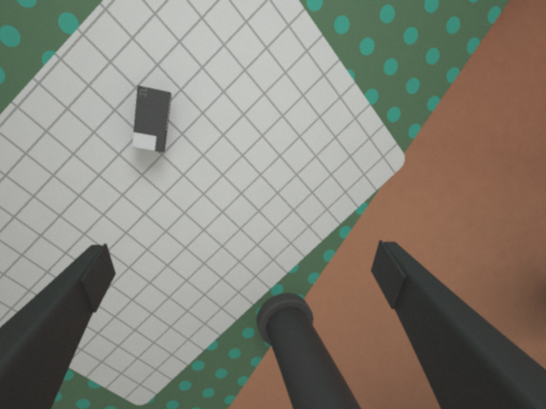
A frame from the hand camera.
Q1. Would you say the point at (63, 48) is left or right of the gripper?
A1. Left.

Q2. Would you say the box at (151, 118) is left or right of the gripper?
A2. Left.

Q3. Would you say the point at (154, 246) is left or right of the gripper?
A3. Left.

Q4. Would you say the point at (156, 63) is left or right of the gripper?
A4. Left.

Q5. How much farther forward along the approach axis is the box than the fingertips?
A5. Approx. 26.6 cm.

